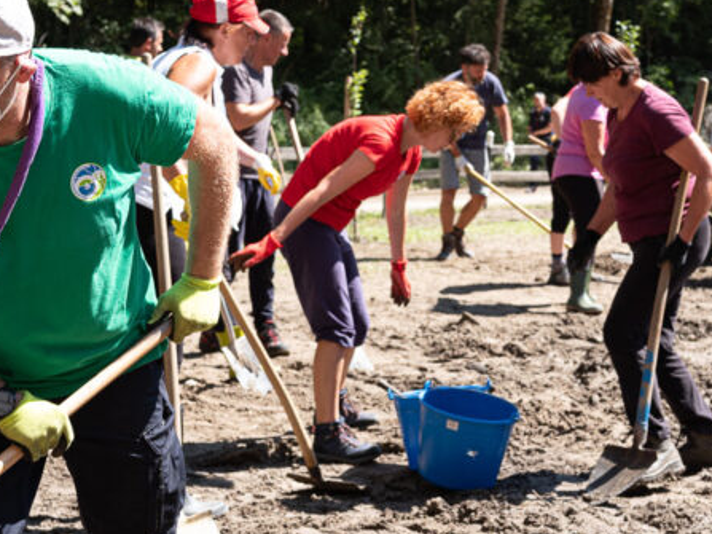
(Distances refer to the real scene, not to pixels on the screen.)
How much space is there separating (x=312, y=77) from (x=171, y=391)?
77.0 ft

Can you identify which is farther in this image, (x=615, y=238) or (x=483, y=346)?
(x=615, y=238)

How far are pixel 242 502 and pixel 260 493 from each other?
0.51 ft

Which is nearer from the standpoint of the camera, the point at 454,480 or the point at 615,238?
the point at 454,480

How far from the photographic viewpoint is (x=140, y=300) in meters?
3.08

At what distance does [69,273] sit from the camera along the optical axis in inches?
109

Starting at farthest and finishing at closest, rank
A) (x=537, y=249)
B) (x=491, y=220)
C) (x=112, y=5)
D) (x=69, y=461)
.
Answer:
1. (x=112, y=5)
2. (x=491, y=220)
3. (x=537, y=249)
4. (x=69, y=461)

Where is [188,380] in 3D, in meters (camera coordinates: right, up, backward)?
(-0.93, -0.63, -7.30)

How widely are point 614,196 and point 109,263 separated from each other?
3329mm

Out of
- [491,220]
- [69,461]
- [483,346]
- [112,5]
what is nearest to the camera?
[69,461]

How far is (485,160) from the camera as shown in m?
13.2

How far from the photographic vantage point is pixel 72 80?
2759 millimetres

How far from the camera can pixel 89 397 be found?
9.37ft

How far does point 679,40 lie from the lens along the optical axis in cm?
3432

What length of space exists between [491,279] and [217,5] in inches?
235

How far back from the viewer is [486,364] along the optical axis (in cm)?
794

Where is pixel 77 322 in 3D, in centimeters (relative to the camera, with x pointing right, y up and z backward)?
(-60, -12, -283)

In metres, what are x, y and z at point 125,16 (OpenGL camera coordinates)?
(-4.70, 5.09, -26.55)

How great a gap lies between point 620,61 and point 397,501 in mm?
2024

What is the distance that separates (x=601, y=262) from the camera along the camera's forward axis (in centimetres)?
1231

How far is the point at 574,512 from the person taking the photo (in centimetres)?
525

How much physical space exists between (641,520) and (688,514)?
0.21 m

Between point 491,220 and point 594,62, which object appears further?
point 491,220
